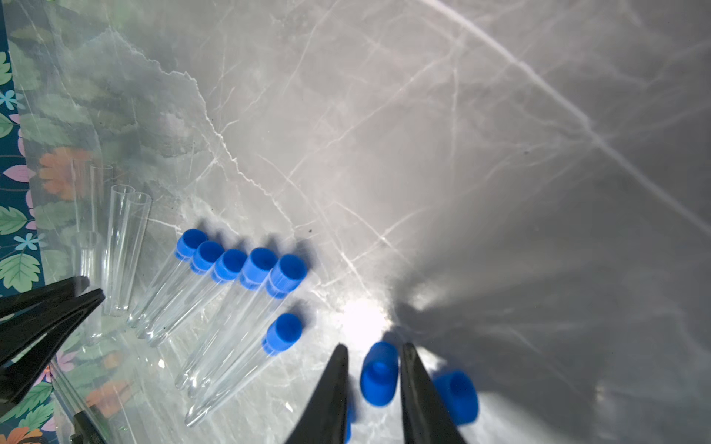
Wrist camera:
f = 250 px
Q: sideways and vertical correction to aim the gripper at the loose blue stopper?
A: Right by 0.4 centimeters / down by 0.2 centimeters
